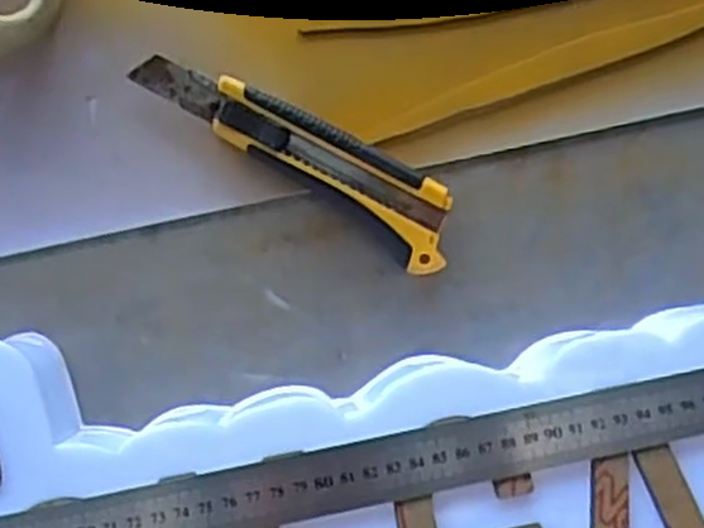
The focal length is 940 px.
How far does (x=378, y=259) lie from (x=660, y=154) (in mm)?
152

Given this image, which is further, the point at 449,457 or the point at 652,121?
the point at 652,121

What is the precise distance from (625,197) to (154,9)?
251 millimetres

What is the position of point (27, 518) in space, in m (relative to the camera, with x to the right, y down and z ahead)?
(-0.134, 0.105, 0.384)

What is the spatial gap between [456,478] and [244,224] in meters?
0.161

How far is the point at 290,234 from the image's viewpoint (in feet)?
1.527

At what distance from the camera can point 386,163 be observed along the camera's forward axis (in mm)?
448

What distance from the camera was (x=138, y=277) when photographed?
45.8cm

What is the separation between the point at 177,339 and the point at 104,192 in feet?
0.265

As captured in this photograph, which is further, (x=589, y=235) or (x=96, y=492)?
(x=589, y=235)

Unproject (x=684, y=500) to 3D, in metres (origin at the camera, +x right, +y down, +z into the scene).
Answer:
(0.143, 0.102, 0.407)

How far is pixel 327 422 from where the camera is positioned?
402 mm

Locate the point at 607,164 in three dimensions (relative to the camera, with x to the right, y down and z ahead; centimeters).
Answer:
(12.9, -5.0, 47.6)

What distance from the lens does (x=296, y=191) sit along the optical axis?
461mm

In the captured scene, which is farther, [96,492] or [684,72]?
[684,72]

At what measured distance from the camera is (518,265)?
0.470m

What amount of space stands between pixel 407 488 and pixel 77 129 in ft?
0.771

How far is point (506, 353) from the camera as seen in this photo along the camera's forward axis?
0.465 m

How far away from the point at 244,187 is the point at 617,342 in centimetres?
19.0

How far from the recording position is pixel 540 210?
1.553 ft

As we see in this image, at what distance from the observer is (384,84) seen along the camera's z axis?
48.0 cm
